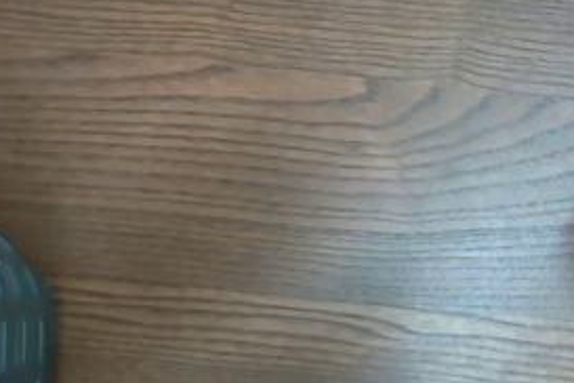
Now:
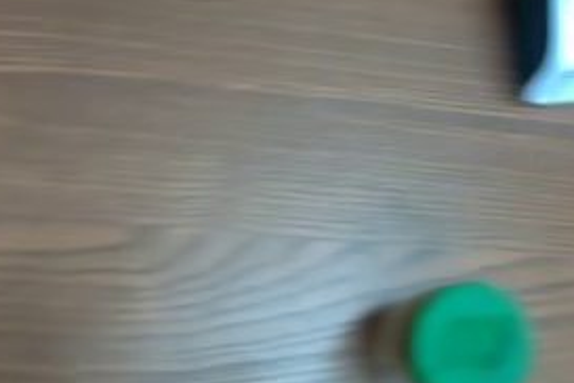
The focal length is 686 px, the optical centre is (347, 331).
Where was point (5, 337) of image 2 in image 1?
[241, 187]
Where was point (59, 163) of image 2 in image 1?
[300, 7]
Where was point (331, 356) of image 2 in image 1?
[569, 230]
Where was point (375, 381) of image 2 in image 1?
out of view
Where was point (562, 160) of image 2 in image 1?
out of view
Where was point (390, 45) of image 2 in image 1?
out of view
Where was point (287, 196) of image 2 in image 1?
[536, 47]
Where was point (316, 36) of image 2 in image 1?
out of view
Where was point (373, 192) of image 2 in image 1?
out of view
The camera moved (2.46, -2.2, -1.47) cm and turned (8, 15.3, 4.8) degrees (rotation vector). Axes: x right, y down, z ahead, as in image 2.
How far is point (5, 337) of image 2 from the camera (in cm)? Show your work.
Match in image 1: (241, 187)
Lens distortion: small
Without the rotation = (241, 187) rotated by (-8, -15.3, -4.8) degrees = (36, 295)
Disparity in y = 295 - 337 = -42 px
Pixels from centre = 295 - 331 = -36 px
Depth = (focal length · move down - pixels from centre · move ahead) / disparity = (686 · (-2.2) - (-36) · (-1.47)) / (-42) = (-1509.2 - 52.92) / (-42) = -1562.12 / (-42) = 37.2 cm
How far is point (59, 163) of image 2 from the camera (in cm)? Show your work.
Match in image 1: (300, 7)
Lens distortion: small
Without the rotation = (300, 7) rotated by (-8, -15.3, -4.8) degrees = (92, 115)
Disparity in y = 115 - 163 = -48 px
Pixels from centre = 115 - 331 = -216 px
Depth = (focal length · move down - pixels from centre · move ahead) / disparity = (686 · (-2.2) - (-216) · (-1.47)) / (-48) = (-1509.2 - 317.52) / (-48) = -1826.72 / (-48) = 38.1 cm
